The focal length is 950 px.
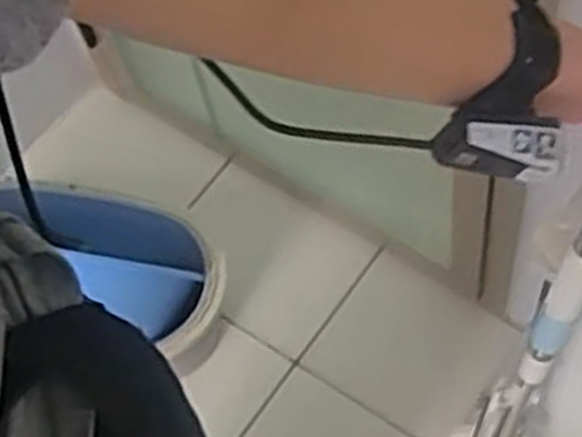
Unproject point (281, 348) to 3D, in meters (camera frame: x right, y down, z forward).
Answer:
(-0.014, 0.199, 1.468)

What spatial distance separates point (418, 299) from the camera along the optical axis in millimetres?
1507

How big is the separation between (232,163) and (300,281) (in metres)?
0.24

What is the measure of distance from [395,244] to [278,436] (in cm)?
36.9

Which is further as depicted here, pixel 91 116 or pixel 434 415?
pixel 91 116

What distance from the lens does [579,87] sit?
0.53 meters

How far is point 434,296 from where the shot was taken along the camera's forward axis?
150.6 cm

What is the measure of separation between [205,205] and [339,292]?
26.3 cm

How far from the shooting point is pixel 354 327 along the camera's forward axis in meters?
1.49

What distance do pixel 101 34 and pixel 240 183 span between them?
12.74 inches

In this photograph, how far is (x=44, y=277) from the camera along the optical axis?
1.621 ft

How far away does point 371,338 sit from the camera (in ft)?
4.85

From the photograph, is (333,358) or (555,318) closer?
(555,318)

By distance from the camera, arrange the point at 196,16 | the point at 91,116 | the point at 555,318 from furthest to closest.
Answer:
the point at 91,116 → the point at 555,318 → the point at 196,16

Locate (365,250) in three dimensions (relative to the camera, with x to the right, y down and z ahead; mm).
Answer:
(122, 52, 1551)

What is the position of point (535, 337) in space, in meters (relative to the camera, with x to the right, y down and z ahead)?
(0.217, 0.105, 0.825)

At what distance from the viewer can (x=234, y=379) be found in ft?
4.67

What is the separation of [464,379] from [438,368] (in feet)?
0.14

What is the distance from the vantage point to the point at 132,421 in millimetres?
527

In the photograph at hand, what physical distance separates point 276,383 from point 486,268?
370 mm

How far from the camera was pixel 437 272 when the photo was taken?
1512 millimetres

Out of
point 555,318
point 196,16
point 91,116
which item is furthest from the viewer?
point 91,116
